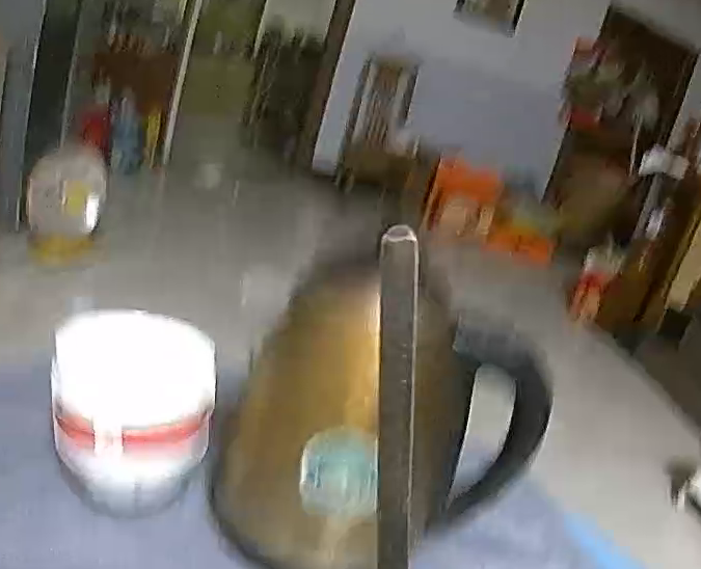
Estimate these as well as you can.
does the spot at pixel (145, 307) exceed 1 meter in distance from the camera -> Yes.
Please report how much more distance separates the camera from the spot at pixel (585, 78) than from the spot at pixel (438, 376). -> 4.1 meters.
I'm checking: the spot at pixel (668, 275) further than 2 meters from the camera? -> Yes.
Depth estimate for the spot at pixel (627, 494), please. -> 1.7 meters.
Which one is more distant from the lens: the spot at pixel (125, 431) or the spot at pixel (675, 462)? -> The spot at pixel (675, 462).
